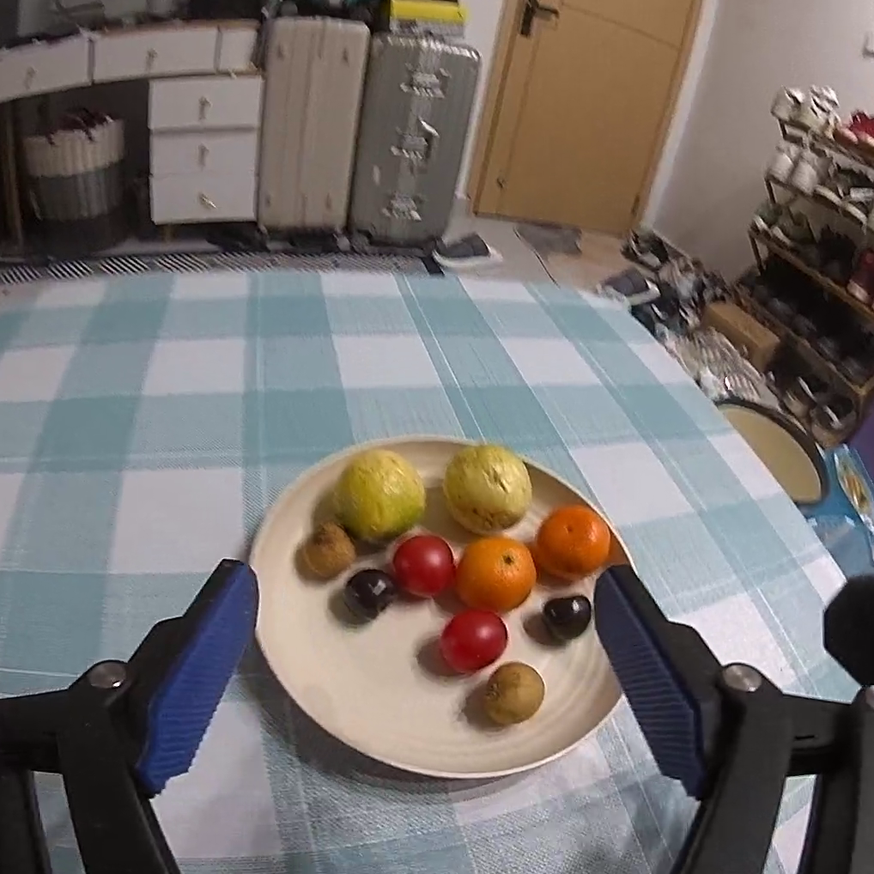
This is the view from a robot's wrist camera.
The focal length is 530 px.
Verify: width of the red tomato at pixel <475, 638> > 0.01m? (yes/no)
Yes.
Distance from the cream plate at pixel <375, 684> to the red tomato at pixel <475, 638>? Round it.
Roughly 0.05m.
